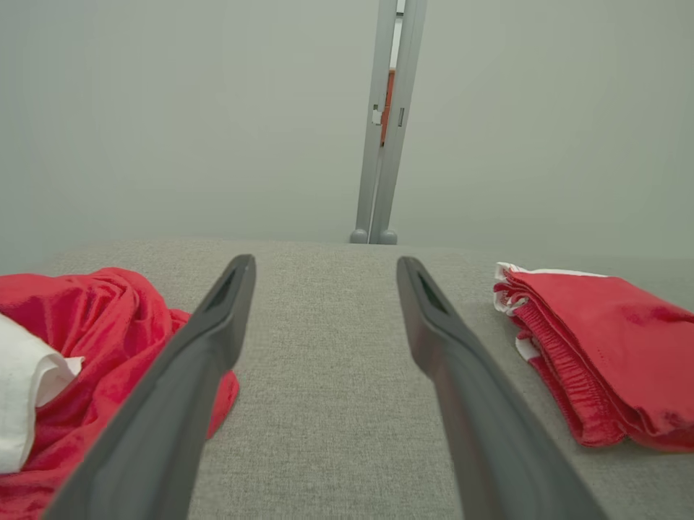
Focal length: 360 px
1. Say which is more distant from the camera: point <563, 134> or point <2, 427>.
Between point <2, 427> and point <563, 134>, the one that lies farther from the camera is point <563, 134>.
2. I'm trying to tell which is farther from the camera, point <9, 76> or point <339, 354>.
As for point <9, 76> and point <339, 354>, the farther away is point <9, 76>.
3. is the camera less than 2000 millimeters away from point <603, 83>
Yes.
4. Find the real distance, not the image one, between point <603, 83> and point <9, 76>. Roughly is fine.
Point <9, 76> lies at a distance from point <603, 83> of about 1110 millimeters.
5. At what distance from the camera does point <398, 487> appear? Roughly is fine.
Measured from the camera, point <398, 487> is 202 millimeters away.
